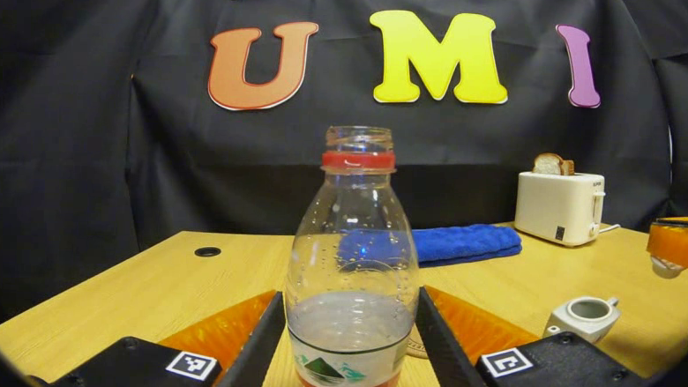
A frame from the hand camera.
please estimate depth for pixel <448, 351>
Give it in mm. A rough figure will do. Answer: 92 millimeters
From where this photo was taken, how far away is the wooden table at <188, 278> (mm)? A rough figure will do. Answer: 386 millimeters
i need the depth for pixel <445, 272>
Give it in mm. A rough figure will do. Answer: 404 millimeters
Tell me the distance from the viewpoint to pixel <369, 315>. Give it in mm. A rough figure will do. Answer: 111 millimeters
